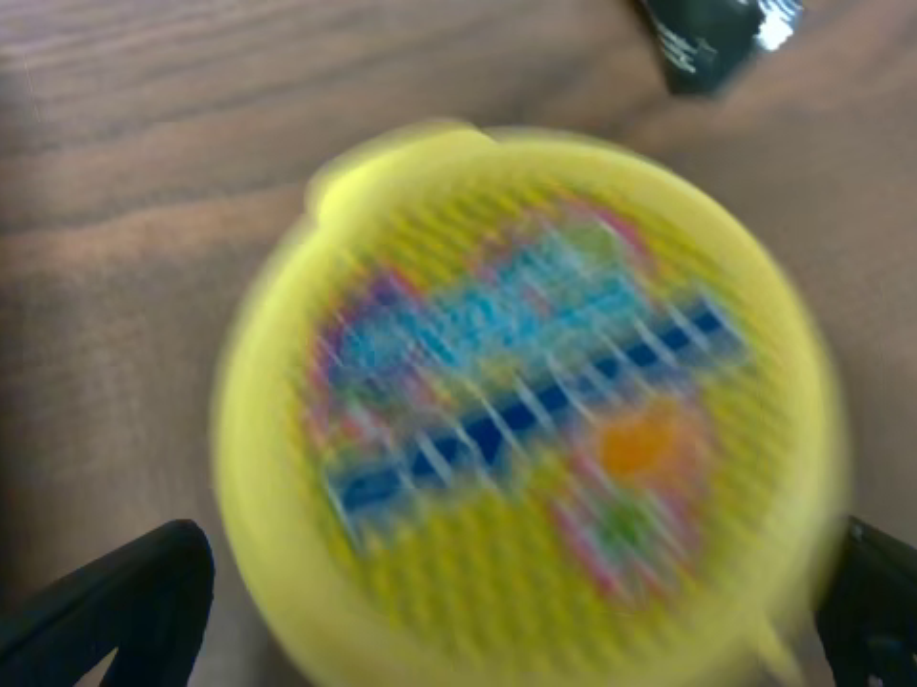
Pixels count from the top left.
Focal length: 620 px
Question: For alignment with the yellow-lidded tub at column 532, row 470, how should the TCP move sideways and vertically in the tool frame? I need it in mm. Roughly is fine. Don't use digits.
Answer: right two millimetres; up forty-three millimetres

